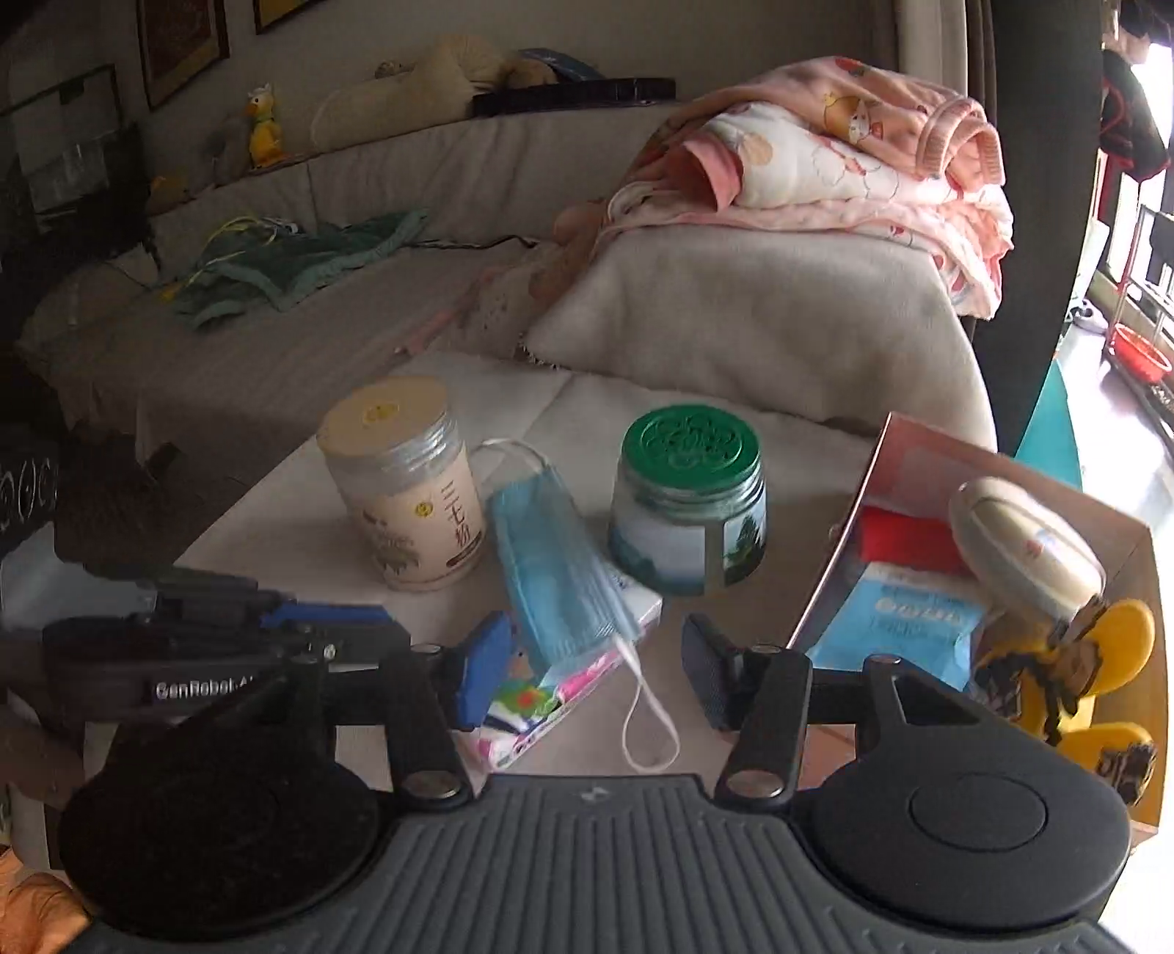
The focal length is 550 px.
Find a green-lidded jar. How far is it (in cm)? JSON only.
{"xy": [690, 505], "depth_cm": 24.0}
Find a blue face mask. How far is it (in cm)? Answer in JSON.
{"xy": [555, 577], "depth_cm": 26.2}
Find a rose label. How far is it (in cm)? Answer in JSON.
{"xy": [406, 486], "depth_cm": 25.3}
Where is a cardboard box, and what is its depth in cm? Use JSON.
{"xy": [918, 486], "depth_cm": 29.6}
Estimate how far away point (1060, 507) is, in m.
0.23
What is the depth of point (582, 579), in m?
0.26
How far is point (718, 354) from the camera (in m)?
0.39
